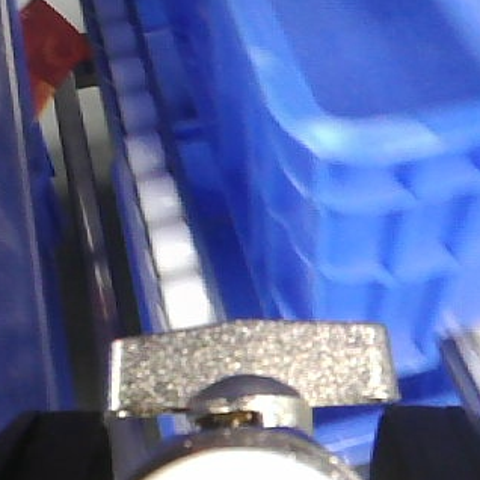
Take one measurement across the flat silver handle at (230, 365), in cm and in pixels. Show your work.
Physical size ≈ 4.7 cm
Endpoints: (110, 371), (391, 359)
Size in pixels = sqrt((391 - 110)^2 + (371 - 359)^2) = 281 px
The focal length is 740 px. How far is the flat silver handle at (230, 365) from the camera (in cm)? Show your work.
Depth = focal length * physical size / size in pixels = 740 * 4.7 / 281 = 12.4 cm
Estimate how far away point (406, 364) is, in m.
0.36
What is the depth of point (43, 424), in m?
0.10
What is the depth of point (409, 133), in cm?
20.2
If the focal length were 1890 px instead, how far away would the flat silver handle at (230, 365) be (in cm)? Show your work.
Depth = focal length * physical size / size in pixels = 1890 * 4.7 / 281 = 31.6 cm
